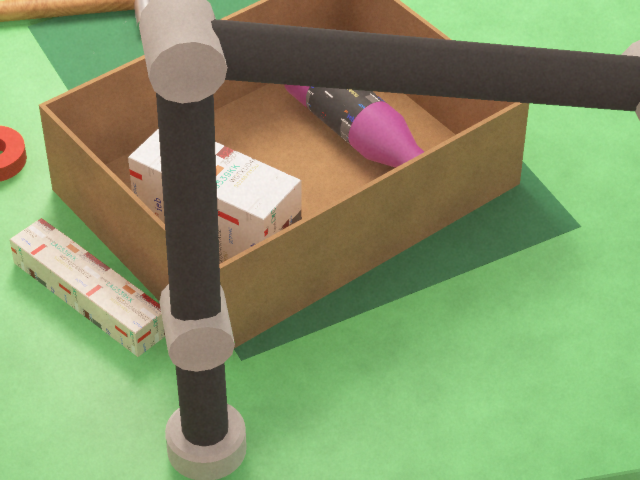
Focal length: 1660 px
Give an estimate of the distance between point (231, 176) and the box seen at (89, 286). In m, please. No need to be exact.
0.2 m
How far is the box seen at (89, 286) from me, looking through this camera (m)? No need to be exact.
1.6 m
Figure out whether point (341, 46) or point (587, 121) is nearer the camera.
point (341, 46)
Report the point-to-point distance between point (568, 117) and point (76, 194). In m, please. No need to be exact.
0.6 m
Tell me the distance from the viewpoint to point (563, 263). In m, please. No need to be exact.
1.7 m
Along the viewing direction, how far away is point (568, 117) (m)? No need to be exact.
1.9 m
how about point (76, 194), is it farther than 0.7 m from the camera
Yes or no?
yes
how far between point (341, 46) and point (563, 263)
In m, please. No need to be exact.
0.6 m
